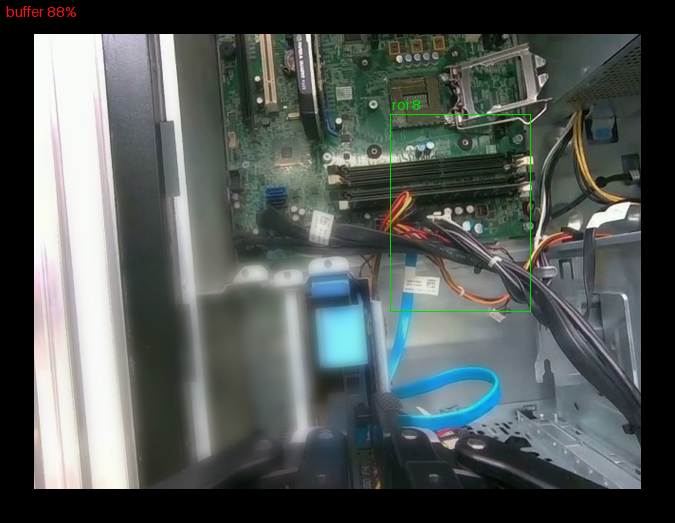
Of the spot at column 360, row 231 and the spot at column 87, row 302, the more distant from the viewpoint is the spot at column 87, row 302.
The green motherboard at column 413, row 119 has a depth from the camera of 12.1 inches.
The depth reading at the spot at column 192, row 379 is 6.0 inches.
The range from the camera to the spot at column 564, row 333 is 8.0 inches.
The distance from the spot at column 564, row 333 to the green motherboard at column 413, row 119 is 7.7 inches.
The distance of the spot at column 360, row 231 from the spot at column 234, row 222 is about 4.8 inches.
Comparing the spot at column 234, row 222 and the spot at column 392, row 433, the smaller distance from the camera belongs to the spot at column 392, row 433.
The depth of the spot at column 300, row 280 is 6.4 inches.
